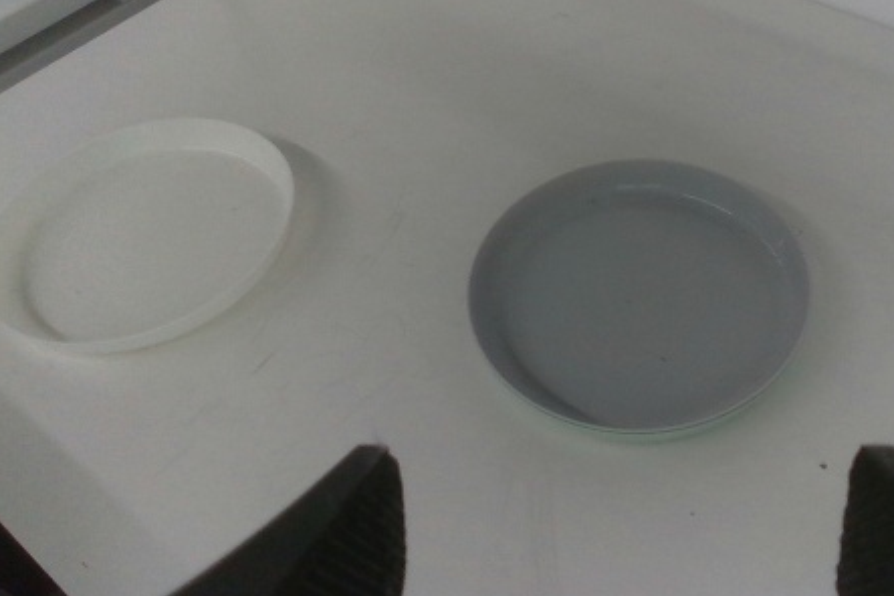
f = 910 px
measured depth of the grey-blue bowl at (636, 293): 20.1 inches.
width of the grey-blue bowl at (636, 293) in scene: 7.3 inches.
